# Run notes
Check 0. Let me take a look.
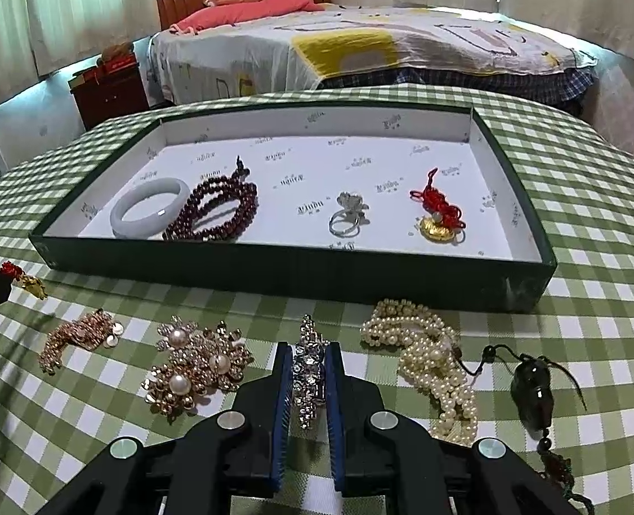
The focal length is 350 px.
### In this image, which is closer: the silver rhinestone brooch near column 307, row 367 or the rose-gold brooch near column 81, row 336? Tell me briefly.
The silver rhinestone brooch sits closer.

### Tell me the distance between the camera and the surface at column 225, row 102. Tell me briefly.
Depth: 47.4 cm.

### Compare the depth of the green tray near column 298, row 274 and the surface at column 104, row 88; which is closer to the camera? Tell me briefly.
Pretty sure it's the green tray near column 298, row 274.

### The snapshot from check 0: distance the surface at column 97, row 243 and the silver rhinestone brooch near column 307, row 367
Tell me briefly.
About 14.6 cm apart.

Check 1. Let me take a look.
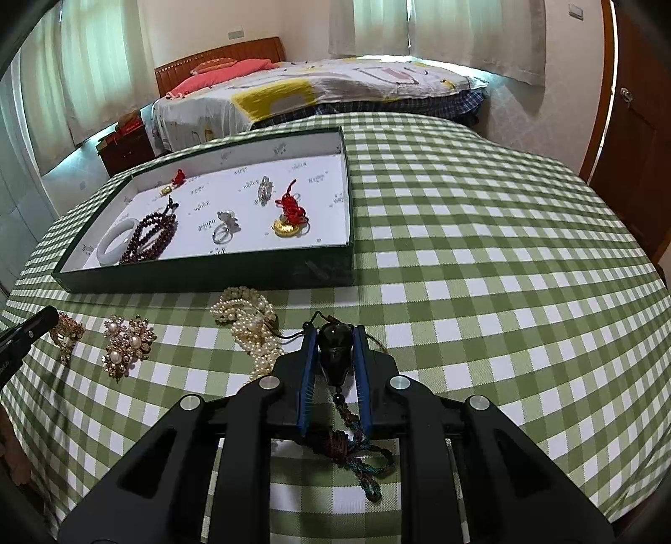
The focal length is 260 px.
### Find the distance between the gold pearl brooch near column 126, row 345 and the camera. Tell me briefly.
It's roughly 12.6 cm from the lens.

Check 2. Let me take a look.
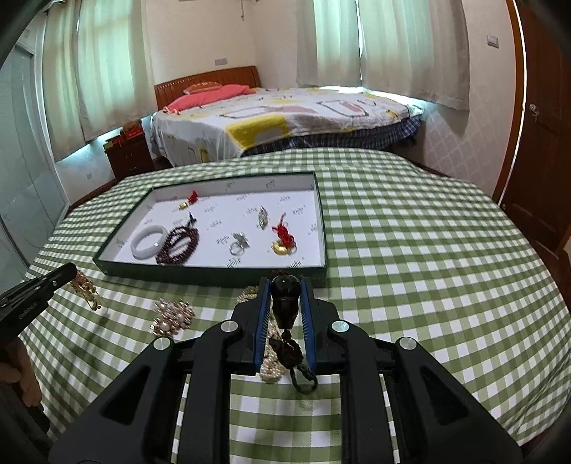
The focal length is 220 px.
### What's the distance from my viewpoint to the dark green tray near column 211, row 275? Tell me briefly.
It's roughly 21.9 cm from the lens.

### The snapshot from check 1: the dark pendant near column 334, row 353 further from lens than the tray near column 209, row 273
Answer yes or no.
no

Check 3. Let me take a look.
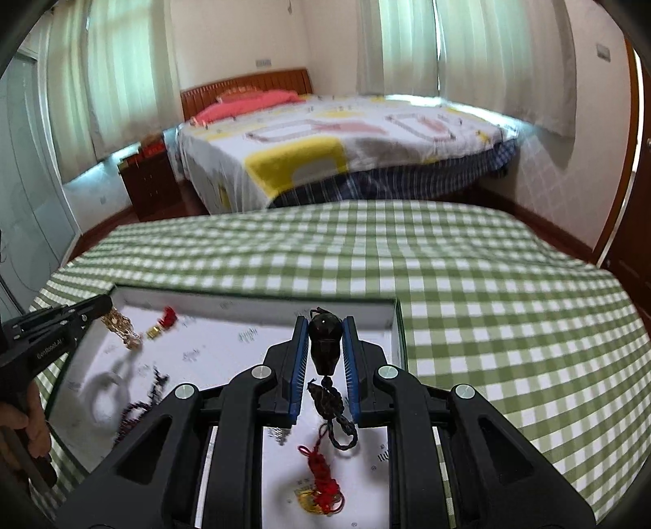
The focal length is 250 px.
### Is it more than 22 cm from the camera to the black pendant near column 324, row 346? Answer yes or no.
no

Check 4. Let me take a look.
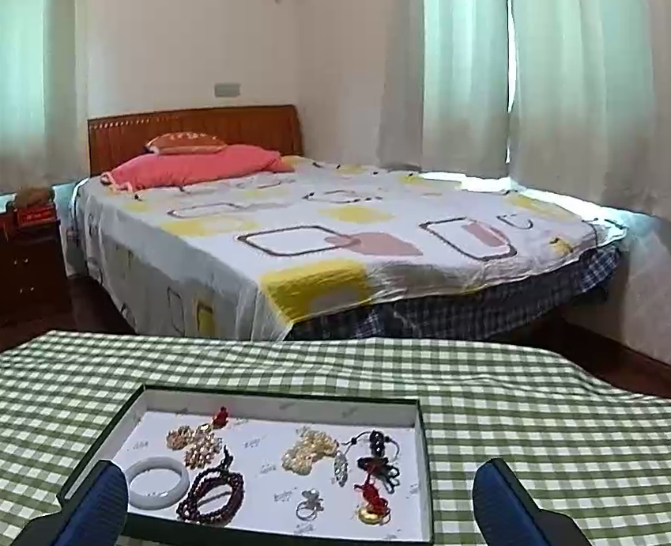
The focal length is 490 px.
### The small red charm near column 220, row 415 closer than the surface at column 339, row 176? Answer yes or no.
yes

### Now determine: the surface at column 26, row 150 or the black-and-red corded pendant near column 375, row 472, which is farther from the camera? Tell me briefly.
The surface at column 26, row 150, it's more distant.

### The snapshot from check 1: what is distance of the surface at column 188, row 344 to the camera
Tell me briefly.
13.9 cm, roughly.

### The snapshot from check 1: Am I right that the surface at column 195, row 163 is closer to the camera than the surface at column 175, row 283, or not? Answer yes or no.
no

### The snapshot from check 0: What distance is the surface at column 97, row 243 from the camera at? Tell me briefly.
17.6 cm, roughly.

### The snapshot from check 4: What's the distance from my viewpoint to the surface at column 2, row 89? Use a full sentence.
The camera is 200.6 cm from the surface at column 2, row 89.

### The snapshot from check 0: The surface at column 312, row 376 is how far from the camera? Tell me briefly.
Depth: 12.0 cm.

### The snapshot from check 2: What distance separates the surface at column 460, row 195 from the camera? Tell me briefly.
Approximately 35.2 cm.

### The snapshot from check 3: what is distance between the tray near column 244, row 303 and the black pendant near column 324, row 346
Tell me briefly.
12.3 cm

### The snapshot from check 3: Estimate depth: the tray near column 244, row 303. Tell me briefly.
The depth is 21.2 cm.

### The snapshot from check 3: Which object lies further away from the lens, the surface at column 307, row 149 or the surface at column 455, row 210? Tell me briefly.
The surface at column 307, row 149 is further.

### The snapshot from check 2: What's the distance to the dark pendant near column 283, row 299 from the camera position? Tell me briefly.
That's 11.2 cm.

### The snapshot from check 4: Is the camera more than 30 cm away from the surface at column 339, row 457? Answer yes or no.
yes

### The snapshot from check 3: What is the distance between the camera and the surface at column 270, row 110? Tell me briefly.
Around 153.8 cm.

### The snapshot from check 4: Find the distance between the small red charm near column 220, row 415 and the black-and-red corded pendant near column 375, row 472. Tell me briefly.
Around 19.0 cm, point to point.

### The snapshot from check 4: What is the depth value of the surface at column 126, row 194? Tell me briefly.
Approximately 205.8 cm.

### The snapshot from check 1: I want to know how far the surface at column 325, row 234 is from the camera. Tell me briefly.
I'd estimate 19.5 cm.

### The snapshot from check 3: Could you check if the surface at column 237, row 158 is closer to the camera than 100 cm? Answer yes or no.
yes

